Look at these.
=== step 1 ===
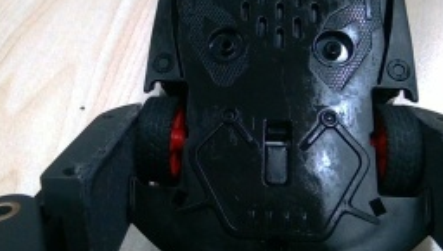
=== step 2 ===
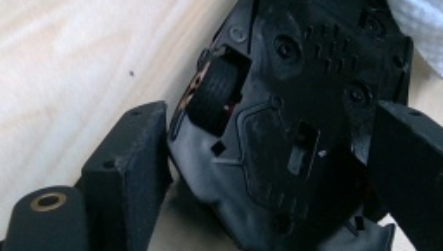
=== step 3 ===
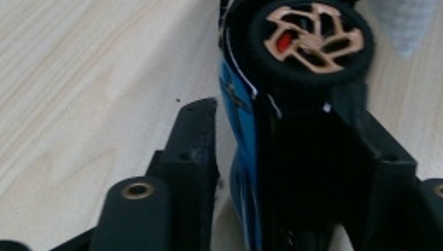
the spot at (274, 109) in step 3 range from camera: 67 mm
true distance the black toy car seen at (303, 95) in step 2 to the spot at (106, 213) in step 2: 55 mm
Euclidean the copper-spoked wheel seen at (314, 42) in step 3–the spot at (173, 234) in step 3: 40 mm
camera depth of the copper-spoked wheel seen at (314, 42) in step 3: 58 mm
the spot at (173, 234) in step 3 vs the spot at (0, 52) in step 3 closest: the spot at (173, 234) in step 3
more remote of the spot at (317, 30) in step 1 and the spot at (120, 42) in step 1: the spot at (120, 42) in step 1
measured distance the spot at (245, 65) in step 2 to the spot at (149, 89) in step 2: 52 mm
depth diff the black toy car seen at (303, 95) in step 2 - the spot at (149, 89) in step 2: -39 mm
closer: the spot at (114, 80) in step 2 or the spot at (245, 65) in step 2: the spot at (245, 65) in step 2
